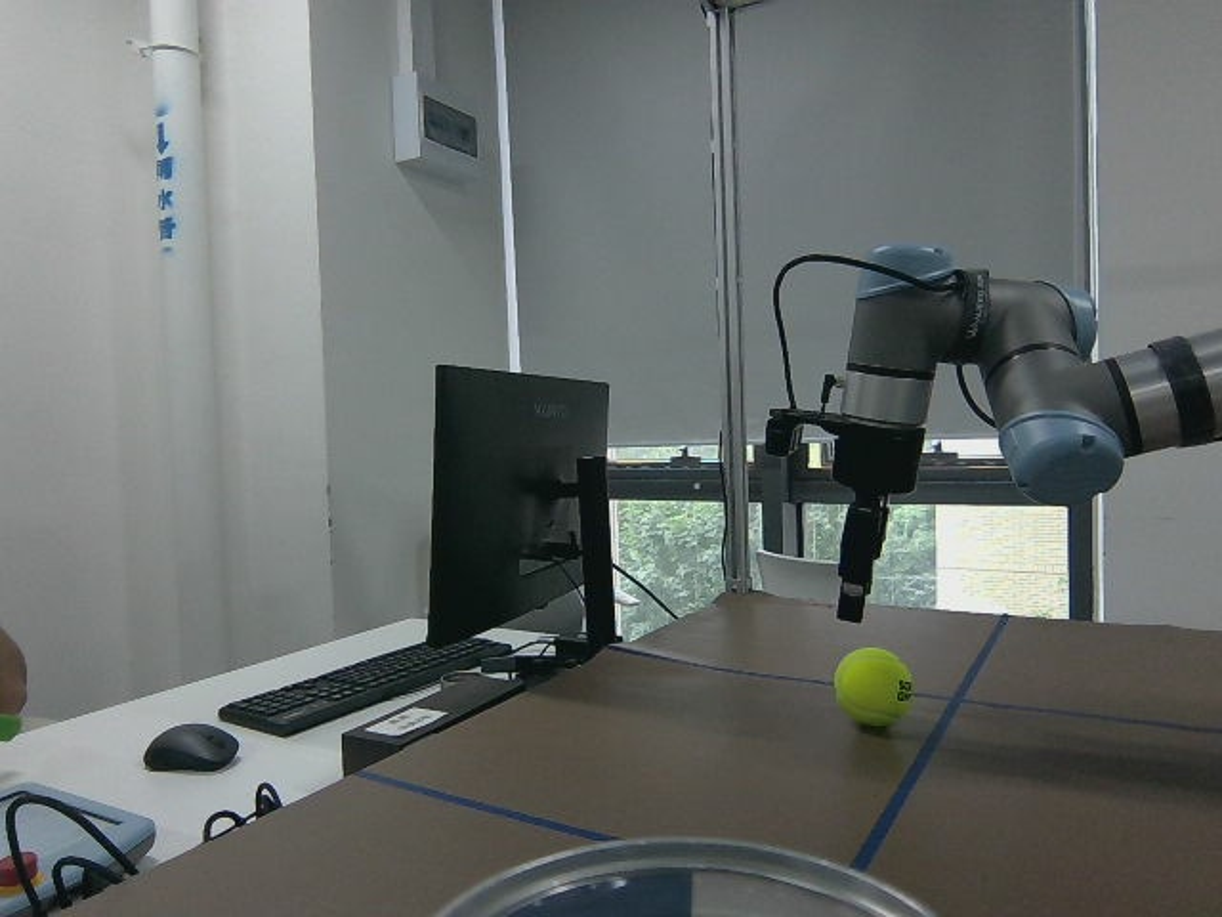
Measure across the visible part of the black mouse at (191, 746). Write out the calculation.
True size ≈ 9.7 cm
Endpoints: (149, 746), (237, 746)
Size in the image = 237 - 149 = 88 px
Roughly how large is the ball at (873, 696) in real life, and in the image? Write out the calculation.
True size ≈ 6.8 cm
Endpoints: (873, 648), (873, 726)
Size in the image = 726 - 648 = 78 px
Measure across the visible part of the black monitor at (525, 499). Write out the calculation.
True size ≈ 31.3 cm
Endpoints: (522, 613), (530, 375)
Size in the image = sqrt((530 - 522)^2 + (613 - 375)^2) = 238 px
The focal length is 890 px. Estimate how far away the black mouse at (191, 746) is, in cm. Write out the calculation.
Distance from the camera = focal length * true size / size in the image = 890 * 9.7 / 88 = 98.1 cm
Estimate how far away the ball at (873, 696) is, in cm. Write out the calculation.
Distance from the camera = focal length * true size / size in the image = 890 * 6.8 / 78 = 77.6 cm
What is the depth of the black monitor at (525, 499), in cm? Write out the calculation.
Distance from the camera = focal length * true size / size in the image = 890 * 31.3 / 238 = 117.0 cm
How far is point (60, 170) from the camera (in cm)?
223.3
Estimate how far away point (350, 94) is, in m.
2.341
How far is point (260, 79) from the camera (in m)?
2.280
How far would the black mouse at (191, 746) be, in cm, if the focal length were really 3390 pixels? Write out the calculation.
Distance from the camera = focal length * true size / size in the image = 3390 * 9.7 / 88 = 373.7 cm
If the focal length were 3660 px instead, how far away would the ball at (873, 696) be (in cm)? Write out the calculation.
Distance from the camera = focal length * true size / size in the image = 3660 * 6.8 / 78 = 319.1 cm
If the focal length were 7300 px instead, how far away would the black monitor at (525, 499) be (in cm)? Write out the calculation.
Distance from the camera = focal length * true size / size in the image = 7300 * 31.3 / 238 = 960.0 cm
